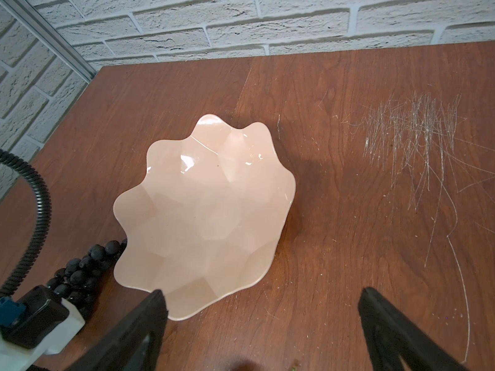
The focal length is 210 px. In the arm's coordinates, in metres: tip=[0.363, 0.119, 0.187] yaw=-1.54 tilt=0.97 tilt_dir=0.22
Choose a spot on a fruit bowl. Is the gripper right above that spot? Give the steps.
Fruit bowl: pixel (201, 218)
Where the gripper would land: (301, 296)
Error right in the picture ≈ -0.145 m
Error up in the picture ≈ 0.103 m
Picture right, in the arm's axes = (cos(yaw), sin(yaw)) = (cos(-1.54), sin(-1.54)) = (0.031, -1.000)
Picture up, in the arm's axes = (-sin(yaw), cos(yaw)) = (1.000, 0.031)
Move = error right · picture right + error up · picture up = -0.145 · (0.031, -1.000) + 0.103 · (1.000, 0.031) = (0.099, 0.148) m
New position = tip + move = (0.363, 0.119) + (0.099, 0.148) = (0.462, 0.267) m
Length of the move = √(0.099² + 0.148²) = 0.178 m
Lined up (within 0.02 m)? 0.178 ≥ 0.02, so no
